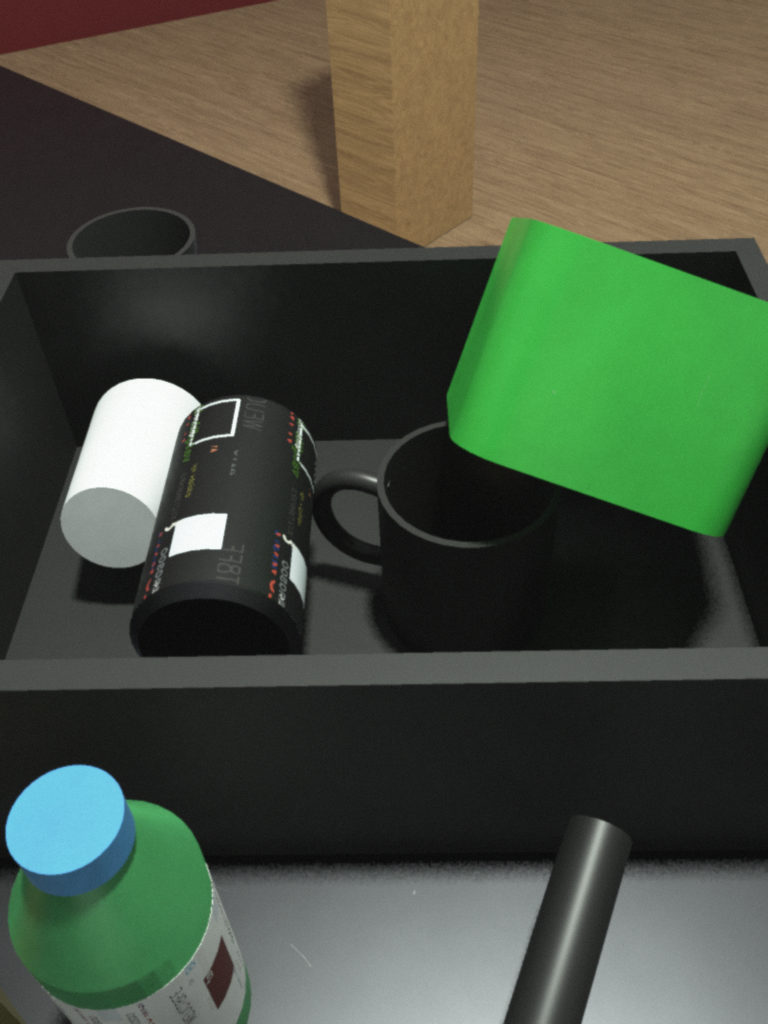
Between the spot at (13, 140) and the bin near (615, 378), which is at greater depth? The spot at (13, 140).
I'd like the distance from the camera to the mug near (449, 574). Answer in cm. 40.2 centimeters.
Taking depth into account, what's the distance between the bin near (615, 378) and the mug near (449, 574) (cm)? 10.8 centimeters.
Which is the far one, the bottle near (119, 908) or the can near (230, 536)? The can.
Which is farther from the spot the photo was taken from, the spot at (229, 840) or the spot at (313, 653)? The spot at (313, 653).
